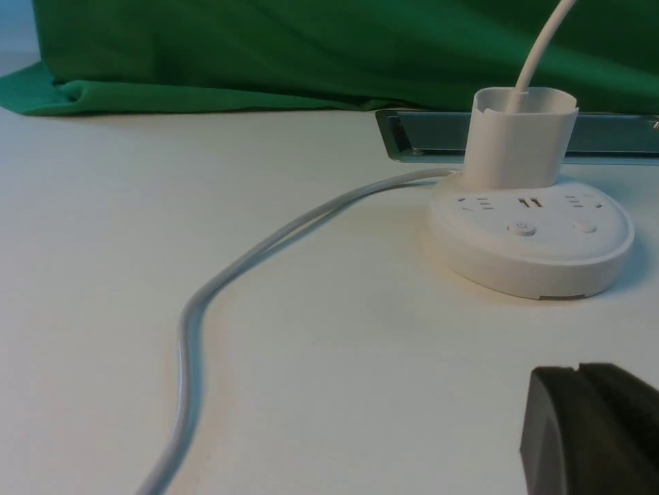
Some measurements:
The depth of pixel x=412, y=152 is 52.7 cm.
Seen from the camera, pixel x=529, y=327 lies at a depth of 35.0 cm.
Pixel x=480, y=76 is at a depth of 58.5 cm.
The estimated depth of pixel x=91, y=358 from the camera is 31.9 cm.
